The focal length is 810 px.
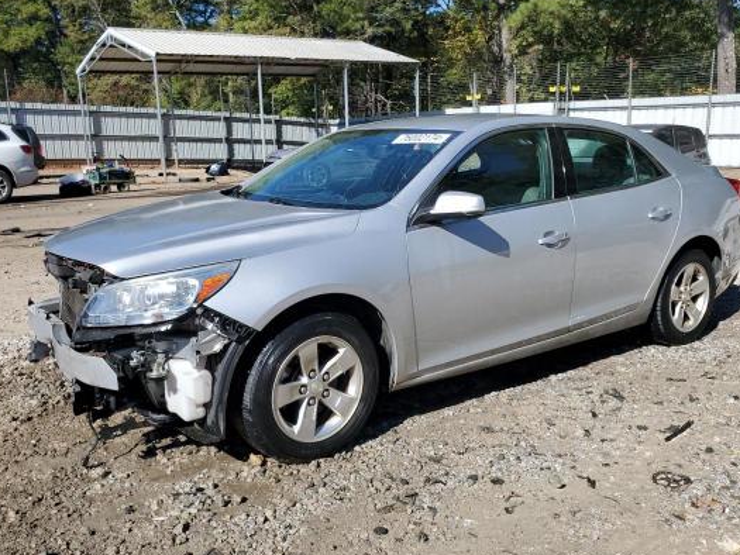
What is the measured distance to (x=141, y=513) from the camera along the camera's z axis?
334cm

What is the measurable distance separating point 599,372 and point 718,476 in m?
1.49

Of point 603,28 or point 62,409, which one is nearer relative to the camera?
point 62,409

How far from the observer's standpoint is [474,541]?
3138mm

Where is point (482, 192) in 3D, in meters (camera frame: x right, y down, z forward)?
(0.61, -0.46, 4.38)

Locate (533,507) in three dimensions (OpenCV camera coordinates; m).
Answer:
(0.68, 0.96, 3.39)

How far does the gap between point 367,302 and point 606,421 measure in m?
1.50

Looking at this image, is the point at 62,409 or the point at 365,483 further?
the point at 62,409

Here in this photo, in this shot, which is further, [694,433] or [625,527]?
[694,433]

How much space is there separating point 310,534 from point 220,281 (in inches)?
44.1

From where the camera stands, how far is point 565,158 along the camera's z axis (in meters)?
4.79

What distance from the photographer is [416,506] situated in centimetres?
340

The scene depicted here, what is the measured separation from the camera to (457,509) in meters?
3.38

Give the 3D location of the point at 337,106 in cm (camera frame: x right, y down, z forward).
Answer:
(-165, -873, 4133)

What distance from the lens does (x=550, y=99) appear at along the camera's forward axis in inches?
1121

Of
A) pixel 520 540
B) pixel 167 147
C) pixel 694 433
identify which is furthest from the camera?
pixel 167 147

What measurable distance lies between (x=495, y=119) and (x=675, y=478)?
222 centimetres

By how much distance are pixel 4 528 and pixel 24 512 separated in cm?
14

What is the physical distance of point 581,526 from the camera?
3.23 m

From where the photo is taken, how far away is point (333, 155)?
4.89 metres

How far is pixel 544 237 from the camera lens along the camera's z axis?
4495mm

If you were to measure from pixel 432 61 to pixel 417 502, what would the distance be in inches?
1447

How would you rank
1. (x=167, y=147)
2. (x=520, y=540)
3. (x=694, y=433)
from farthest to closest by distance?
(x=167, y=147) → (x=694, y=433) → (x=520, y=540)
